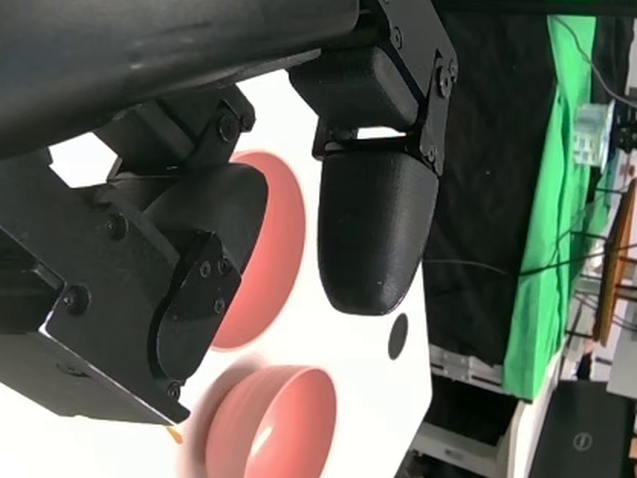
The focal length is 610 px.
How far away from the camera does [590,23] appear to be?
3.125ft

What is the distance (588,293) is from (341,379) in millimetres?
1089

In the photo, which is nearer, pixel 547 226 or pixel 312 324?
pixel 312 324

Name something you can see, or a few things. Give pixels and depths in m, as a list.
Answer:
- dark monitor (593, 461): 1.447 m

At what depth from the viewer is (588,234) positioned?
126.0 cm

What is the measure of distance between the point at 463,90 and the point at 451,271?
1.170 feet

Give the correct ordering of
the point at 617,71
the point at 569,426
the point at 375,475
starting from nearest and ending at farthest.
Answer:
the point at 375,475 → the point at 617,71 → the point at 569,426

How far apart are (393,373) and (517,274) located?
1.415 ft

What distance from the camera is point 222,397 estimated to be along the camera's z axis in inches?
17.86

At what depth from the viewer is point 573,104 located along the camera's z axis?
94.4cm

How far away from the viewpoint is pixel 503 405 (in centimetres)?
140.2

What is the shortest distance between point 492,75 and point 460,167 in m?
0.17

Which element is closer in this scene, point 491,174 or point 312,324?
point 312,324

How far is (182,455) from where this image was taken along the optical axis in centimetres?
42.7

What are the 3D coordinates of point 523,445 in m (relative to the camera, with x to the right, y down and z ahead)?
(0.453, 0.456, 1.342)

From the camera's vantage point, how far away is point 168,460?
41.5cm

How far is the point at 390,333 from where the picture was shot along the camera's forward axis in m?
0.71

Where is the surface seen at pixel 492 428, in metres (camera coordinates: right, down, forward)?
(0.418, 0.453, 1.459)
